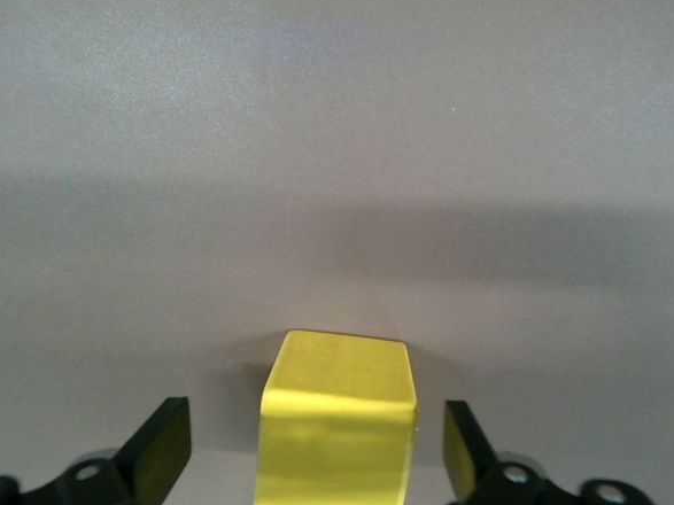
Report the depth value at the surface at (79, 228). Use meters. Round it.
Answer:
0.18 meters
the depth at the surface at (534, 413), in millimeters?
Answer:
189 millimeters
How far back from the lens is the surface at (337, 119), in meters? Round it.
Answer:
0.17 meters
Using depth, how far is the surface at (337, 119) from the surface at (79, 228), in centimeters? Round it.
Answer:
11 centimeters
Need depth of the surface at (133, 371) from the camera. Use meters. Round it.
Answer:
0.20 meters
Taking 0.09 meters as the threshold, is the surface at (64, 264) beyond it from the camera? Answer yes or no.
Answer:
yes
